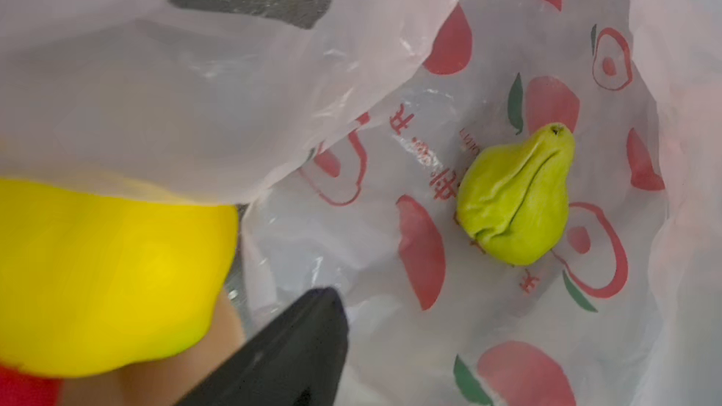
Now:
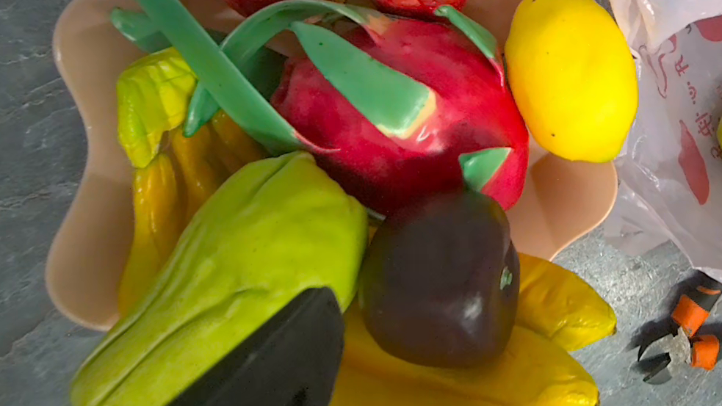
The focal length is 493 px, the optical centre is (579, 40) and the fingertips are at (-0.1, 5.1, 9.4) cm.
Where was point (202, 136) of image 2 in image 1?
out of view
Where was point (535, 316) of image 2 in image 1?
out of view
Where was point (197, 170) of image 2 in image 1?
out of view
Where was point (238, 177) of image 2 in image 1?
out of view
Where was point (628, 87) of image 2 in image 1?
[189, 237]
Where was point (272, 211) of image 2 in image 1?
out of view
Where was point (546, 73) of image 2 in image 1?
out of view
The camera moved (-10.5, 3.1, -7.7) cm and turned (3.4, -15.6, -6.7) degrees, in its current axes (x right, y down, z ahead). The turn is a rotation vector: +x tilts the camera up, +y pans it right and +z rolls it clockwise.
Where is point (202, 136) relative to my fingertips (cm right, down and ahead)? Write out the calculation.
Match in image 1: out of view, so can't triangulate
Depth ≈ 20.3 cm
Right of the camera ≈ -15.6 cm
Down from the camera ≈ 3.7 cm
Offset = (right, down, depth) - fingertips = (-15.6, 3.7, 20.3) - (-0.1, 5.1, 9.4) = (-15.5, -1.4, 10.9) cm
Between the fingers? no
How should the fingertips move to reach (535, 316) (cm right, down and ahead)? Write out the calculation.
Match in image 1: out of view, so can't triangulate
Depth ≈ 21.5 cm
Right of the camera ≈ -2.0 cm
Down from the camera ≈ 11.3 cm
Offset = (right, down, depth) - fingertips = (-2.0, 11.3, 21.5) - (-0.1, 5.1, 9.4) = (-1.9, 6.2, 12.1) cm
Between the fingers? no
